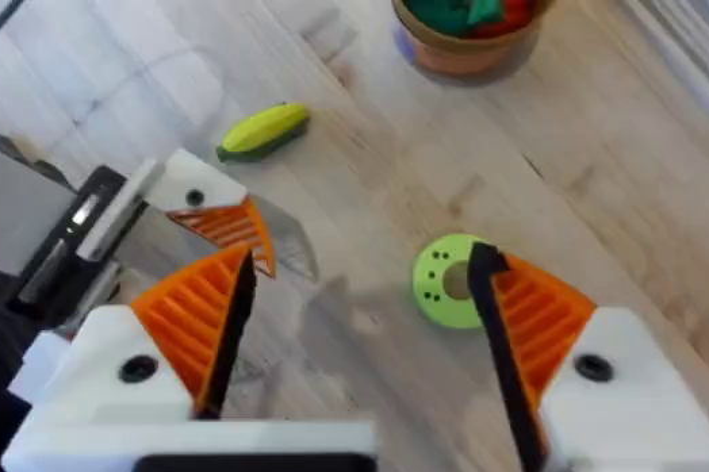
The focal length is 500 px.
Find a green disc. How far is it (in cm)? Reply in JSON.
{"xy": [439, 277], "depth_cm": 44.9}
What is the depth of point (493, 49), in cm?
39.7
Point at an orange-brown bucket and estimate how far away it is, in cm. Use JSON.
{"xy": [453, 56], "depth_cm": 41.1}
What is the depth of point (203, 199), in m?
0.306
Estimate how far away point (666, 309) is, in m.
0.458
